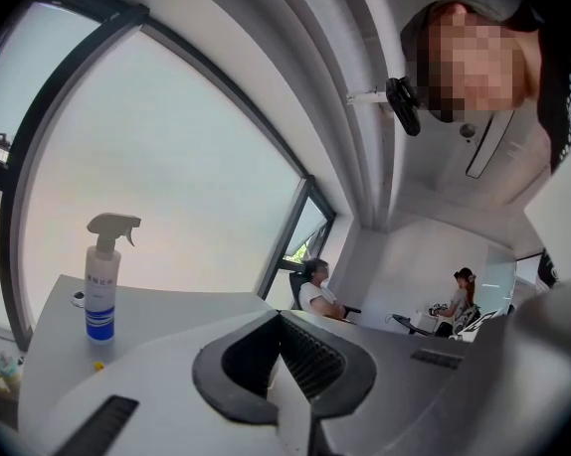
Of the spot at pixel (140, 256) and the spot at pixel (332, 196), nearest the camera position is the spot at pixel (140, 256).
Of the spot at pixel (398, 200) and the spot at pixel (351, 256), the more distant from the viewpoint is the spot at pixel (351, 256).
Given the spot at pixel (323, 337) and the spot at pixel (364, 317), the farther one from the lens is the spot at pixel (364, 317).
